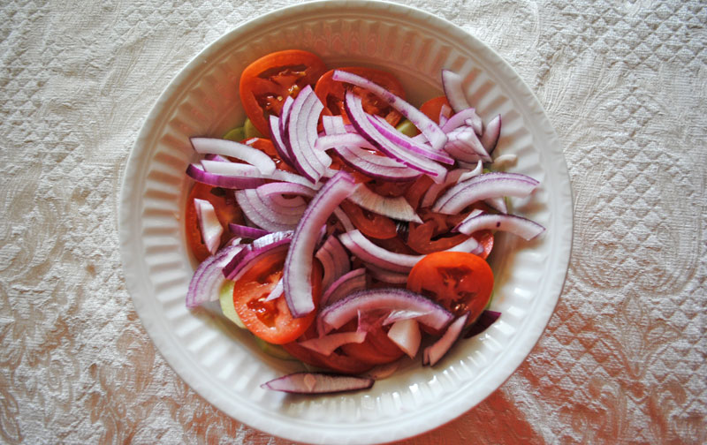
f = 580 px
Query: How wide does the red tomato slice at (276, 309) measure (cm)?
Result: about 5.0 cm
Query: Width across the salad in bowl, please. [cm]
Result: about 20.5 cm
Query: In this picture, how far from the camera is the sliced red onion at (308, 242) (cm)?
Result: about 32.2 cm
